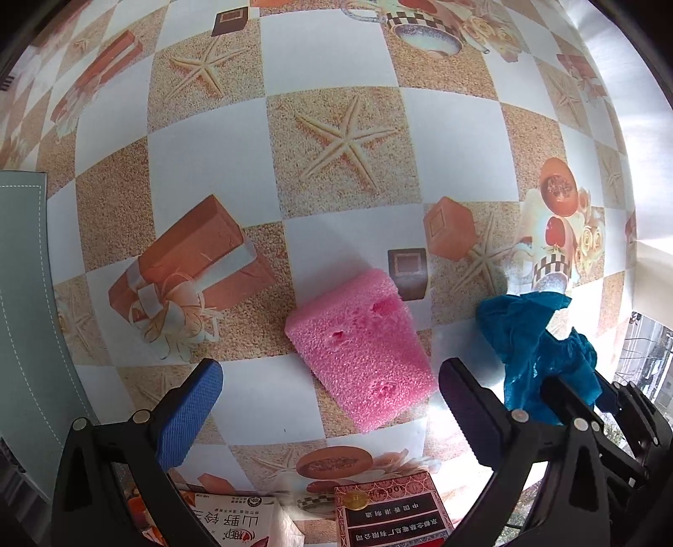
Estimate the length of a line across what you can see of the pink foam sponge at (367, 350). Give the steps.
Real size ≈ 4.5 cm
Endpoints: (319, 378), (413, 325)
Size in pixels = √((413 − 319)² + (378 − 325)²) = 108 px
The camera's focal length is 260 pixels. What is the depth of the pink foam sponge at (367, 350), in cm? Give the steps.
Depth = focal length × real size ÷ size in pixels = 260 × 4.5 ÷ 108 = 10.8 cm
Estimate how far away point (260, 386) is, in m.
0.13
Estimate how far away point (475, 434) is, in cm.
7.0
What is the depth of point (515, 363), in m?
0.10
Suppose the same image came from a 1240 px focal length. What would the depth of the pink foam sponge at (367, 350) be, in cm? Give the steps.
Depth = focal length × real size ÷ size in pixels = 1240 × 4.5 ÷ 108 = 51.7 cm
